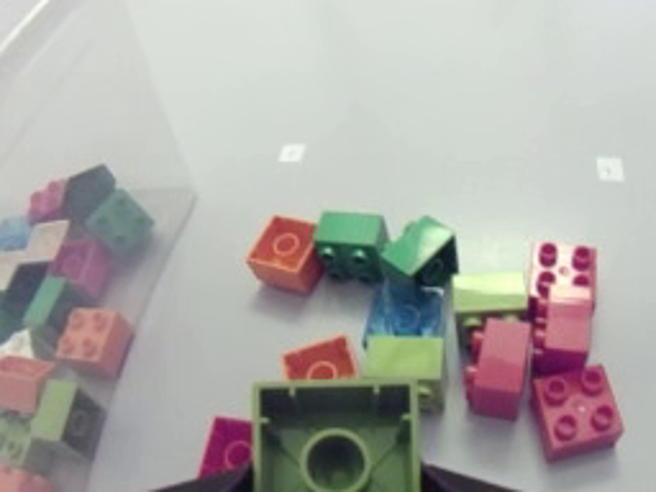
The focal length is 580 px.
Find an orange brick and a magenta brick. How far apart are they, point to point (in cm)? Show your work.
Orange brick: at (283, 262), depth ≈ 29.5 cm
Magenta brick: at (493, 377), depth ≈ 22.1 cm
Offset in the image plane ≈ 10.3 cm
Depth offset = 29.5 − 22.1 = 7.4 cm
Total distance = √(offset in the image plane² + depth offset²) = √(10.3² + 7.4²) = 12.7 cm
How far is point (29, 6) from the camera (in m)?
0.26
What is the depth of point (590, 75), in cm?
34.0
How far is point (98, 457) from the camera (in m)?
0.28
